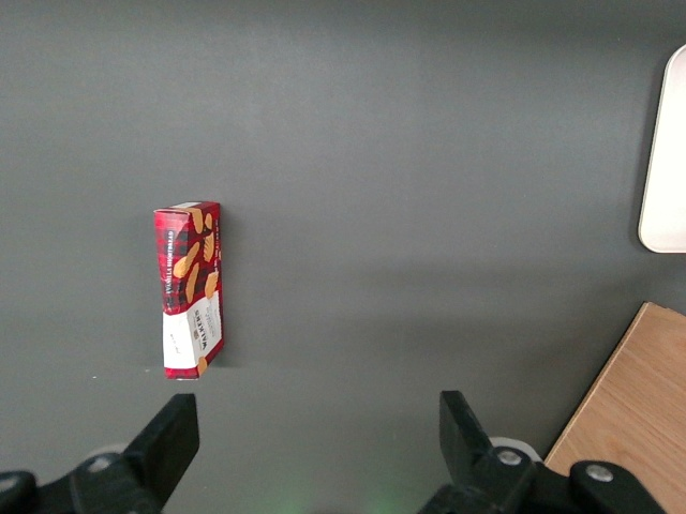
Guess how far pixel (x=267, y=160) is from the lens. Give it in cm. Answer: approx. 51.8 cm
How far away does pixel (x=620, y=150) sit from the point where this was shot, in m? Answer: approx. 0.522 m
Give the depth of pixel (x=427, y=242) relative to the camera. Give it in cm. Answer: approx. 54.7 cm
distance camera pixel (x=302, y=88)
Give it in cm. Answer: approx. 49.8 cm
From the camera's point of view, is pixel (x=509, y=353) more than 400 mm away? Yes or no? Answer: yes
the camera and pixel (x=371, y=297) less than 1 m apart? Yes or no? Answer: yes
